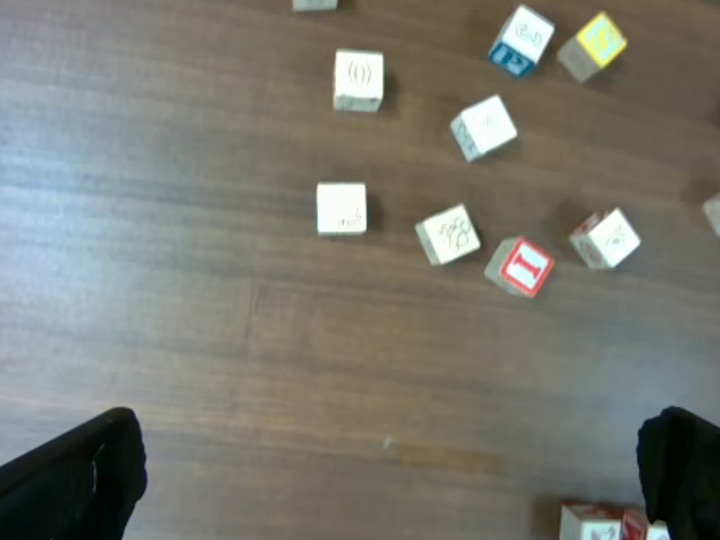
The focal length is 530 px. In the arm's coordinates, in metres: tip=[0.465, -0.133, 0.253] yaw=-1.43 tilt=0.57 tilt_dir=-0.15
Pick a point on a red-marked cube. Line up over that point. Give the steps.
Red-marked cube: pixel (521, 265)
Where the gripper would land: (329, 331)
Gap right in the image ≈ 0.124 m
Gap up in the image ≈ 0.046 m
Image right, in the arm's axes = (cos(yaw), sin(yaw)) = (cos(-1.43), sin(-1.43)) = (0.140, -0.990)
Image up, in the arm's axes = (-sin(yaw), cos(yaw)) = (0.990, 0.140)
Move = gap right × image right + gap up × image up = 0.124 × (0.140, -0.990) + 0.046 × (0.990, 0.140) = (0.063, -0.116) m
New position = tip + move = (0.465, -0.133) + (0.063, -0.116) = (0.528, -0.249) m
Distance to move = √(0.063² + (-0.116)²) = 0.132 m
Lined up before the move (within 0.02 m)? 0.132 ≥ 0.02, so no
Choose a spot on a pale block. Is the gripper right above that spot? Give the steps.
Pale block: pixel (359, 64)
Where the gripper would land: (329, 331)
Gap right in the image ≈ 0.014 m
Gap up in the image ≈ 0.174 m
Image right, in the arm's axes = (cos(yaw), sin(yaw)) = (cos(-1.43), sin(-1.43)) = (0.140, -0.990)
Image up, in the arm's axes = (-sin(yaw), cos(yaw)) = (0.990, 0.140)
Move = gap right × image right + gap up × image up = 0.014 × (0.140, -0.990) + 0.174 × (0.990, 0.140) = (0.174, 0.010) m
New position = tip + move = (0.465, -0.133) + (0.174, 0.010) = (0.639, -0.123) m
Distance to move = √(0.174² + 0.010²) = 0.174 m
Lined up (within 0.02 m)? 0.174 ≥ 0.02, so no
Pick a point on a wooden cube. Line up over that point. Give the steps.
Wooden cube: pixel (445, 232)
Where the gripper would land: (329, 331)
Gap right in the image ≈ 0.072 m
Gap up in the image ≈ 0.066 m
Image right, in the arm's axes = (cos(yaw), sin(yaw)) = (cos(-1.43), sin(-1.43)) = (0.140, -0.990)
Image up, in the arm's axes = (-sin(yaw), cos(yaw)) = (0.990, 0.140)
Move = gap right × image right + gap up × image up = 0.072 × (0.140, -0.990) + 0.066 × (0.990, 0.140) = (0.075, -0.062) m
New position = tip + move = (0.465, -0.133) + (0.075, -0.062) = (0.540, -0.195) m
Distance to move = √(0.075² + (-0.062)²) = 0.097 m
Lined up before the move (within 0.02 m)? 0.097 ≥ 0.02, so no
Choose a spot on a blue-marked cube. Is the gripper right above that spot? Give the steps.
Blue-marked cube: pixel (518, 51)
Where the gripper would land: (329, 331)
Gap right in the image ≈ 0.122 m
Gap up in the image ≈ 0.194 m
Image right, in the arm's axes = (cos(yaw), sin(yaw)) = (cos(-1.43), sin(-1.43)) = (0.140, -0.990)
Image up, in the arm's axes = (-sin(yaw), cos(yaw)) = (0.990, 0.140)
Move = gap right × image right + gap up × image up = 0.122 × (0.140, -0.990) + 0.194 × (0.990, 0.140) = (0.209, -0.094) m
New position = tip + move = (0.465, -0.133) + (0.209, -0.094) = (0.674, -0.227) m
Distance to move = √(0.209² + (-0.094)²) = 0.229 m
Lined up (within 0.02 m)? 0.229 ≥ 0.02, so no
